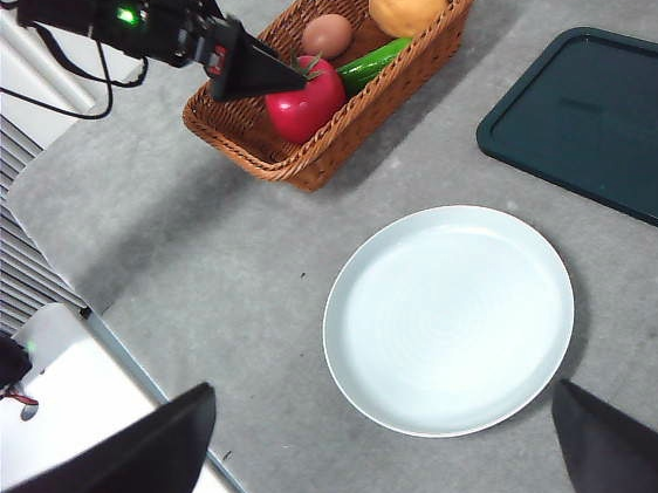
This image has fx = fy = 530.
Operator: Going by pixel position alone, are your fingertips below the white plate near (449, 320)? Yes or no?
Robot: yes
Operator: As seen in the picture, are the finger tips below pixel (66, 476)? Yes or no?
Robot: no
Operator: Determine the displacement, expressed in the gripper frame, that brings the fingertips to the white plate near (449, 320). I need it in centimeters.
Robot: right by 4.8 centimeters, down by 10.6 centimeters, forward by 25.2 centimeters
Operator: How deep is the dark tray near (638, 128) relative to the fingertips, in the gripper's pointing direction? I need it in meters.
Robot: around 0.334 meters
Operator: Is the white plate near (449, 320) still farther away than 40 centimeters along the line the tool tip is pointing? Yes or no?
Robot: no
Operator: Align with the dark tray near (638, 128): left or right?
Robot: right
